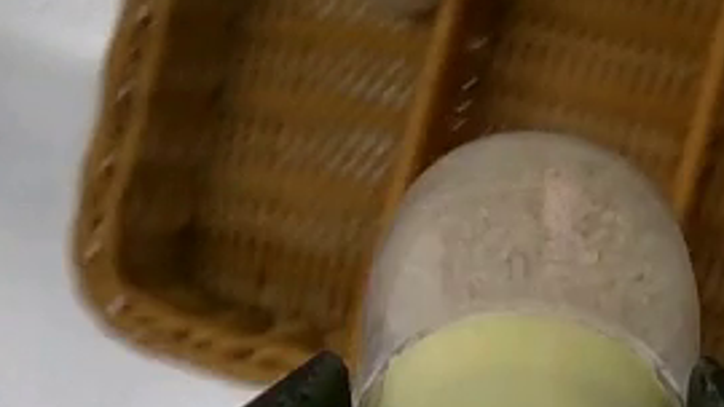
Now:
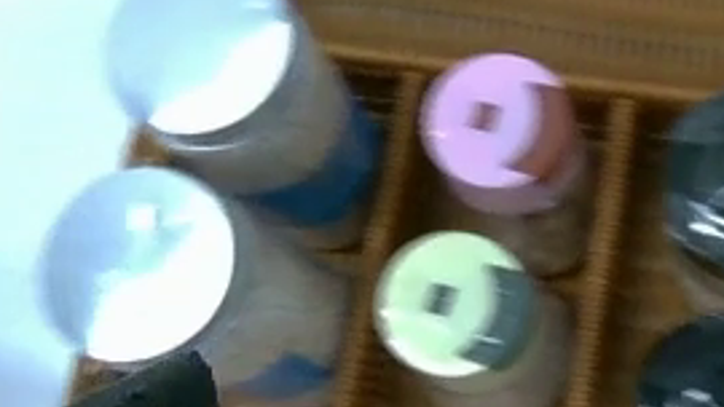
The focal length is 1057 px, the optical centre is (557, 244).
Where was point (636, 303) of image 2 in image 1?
out of view
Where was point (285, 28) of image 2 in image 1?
out of view
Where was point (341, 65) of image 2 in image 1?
out of view
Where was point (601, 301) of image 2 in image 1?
out of view
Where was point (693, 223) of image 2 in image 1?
out of view
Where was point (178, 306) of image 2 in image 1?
out of view
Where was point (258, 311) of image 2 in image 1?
out of view
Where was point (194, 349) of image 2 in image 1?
out of view
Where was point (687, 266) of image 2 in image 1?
out of view
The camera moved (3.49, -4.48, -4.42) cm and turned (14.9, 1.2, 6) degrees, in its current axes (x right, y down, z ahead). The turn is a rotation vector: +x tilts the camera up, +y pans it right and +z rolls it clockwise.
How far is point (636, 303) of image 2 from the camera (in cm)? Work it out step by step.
In image 1: out of view, so can't triangulate
Depth by eye ≈ 43.1 cm
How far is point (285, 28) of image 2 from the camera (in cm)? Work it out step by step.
In image 1: out of view, so can't triangulate
Depth by eye ≈ 31.1 cm
